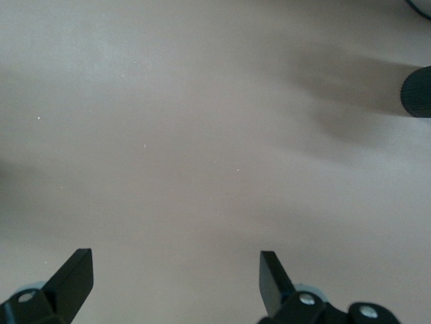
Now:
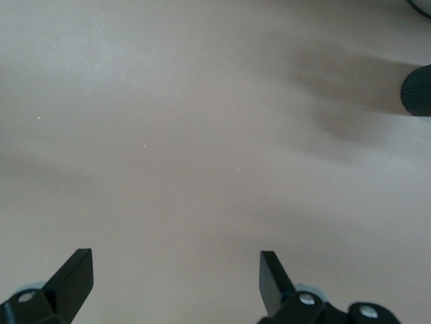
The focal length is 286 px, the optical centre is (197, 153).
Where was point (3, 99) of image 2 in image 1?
[3, 99]
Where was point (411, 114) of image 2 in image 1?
[411, 115]
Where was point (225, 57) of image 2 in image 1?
[225, 58]
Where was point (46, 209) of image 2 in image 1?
[46, 210]
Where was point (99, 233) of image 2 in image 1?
[99, 234]
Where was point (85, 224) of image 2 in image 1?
[85, 225]
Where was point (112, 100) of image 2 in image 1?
[112, 101]
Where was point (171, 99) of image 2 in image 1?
[171, 99]
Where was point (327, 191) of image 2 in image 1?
[327, 192]
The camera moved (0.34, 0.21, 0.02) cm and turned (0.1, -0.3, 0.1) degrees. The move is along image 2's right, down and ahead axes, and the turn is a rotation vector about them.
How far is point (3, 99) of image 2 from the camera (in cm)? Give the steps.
Match in image 1: (3, 99)
Lens distortion: small
With the camera's turn undone = (3, 99) rotated by (-0.1, 0.3, -0.1) degrees = (5, 100)
Disparity in x = 5 - 3 = 2 px, too small to triangulate
Depth by eye ~ 56.5 cm
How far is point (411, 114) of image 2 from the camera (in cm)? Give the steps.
Match in image 1: (411, 115)
Lens distortion: small
With the camera's turn undone = (411, 115) rotated by (-0.1, 0.3, -0.1) degrees = (413, 115)
Disparity in x = 413 - 411 = 2 px, too small to triangulate
Depth by eye ~ 54.9 cm
